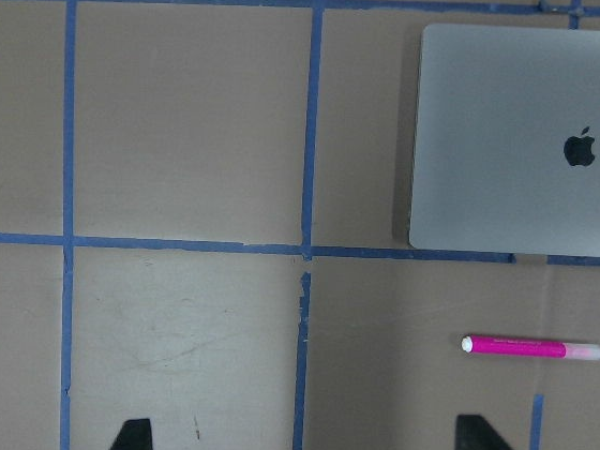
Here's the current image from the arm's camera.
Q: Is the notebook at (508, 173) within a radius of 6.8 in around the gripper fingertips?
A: no
